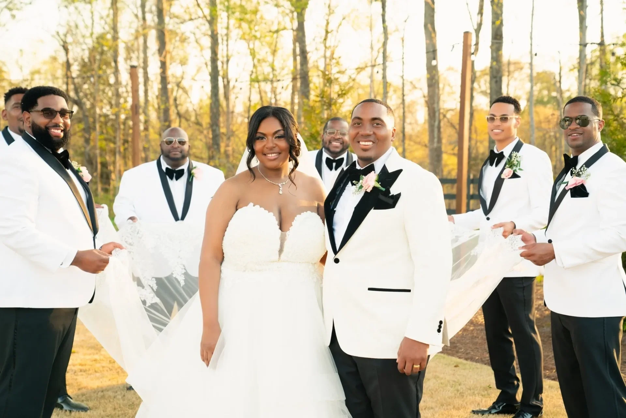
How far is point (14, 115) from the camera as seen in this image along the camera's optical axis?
5.68 meters

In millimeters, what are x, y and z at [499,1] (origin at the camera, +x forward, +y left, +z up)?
(16828, -5218, 5797)

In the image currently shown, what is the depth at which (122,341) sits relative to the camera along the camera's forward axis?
405cm

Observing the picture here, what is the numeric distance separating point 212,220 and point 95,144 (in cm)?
2458

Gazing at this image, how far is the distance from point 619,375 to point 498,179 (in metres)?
2.02

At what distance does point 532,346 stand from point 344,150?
11.0 ft

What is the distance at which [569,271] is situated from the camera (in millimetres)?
3846

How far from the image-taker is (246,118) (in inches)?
1211

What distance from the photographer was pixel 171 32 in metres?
23.8

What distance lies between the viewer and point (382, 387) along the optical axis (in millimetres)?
3168

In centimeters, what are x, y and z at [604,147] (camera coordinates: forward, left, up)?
(387, -188, 40)

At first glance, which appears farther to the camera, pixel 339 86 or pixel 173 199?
pixel 339 86

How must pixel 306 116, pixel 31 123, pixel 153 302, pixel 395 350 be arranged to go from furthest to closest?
pixel 306 116, pixel 153 302, pixel 31 123, pixel 395 350

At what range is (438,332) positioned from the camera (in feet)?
10.2

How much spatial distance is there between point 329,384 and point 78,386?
13.0 ft

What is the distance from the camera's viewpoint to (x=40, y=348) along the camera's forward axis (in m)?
3.54

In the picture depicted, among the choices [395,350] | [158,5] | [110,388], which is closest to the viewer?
[395,350]

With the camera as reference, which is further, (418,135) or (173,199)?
(418,135)

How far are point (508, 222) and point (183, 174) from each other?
3.80 m

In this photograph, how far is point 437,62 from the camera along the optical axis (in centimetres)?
2067

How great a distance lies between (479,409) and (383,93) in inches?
608

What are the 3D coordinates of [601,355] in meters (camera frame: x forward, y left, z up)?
(3.68, -1.76, -0.90)

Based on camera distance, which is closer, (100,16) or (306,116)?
(306,116)
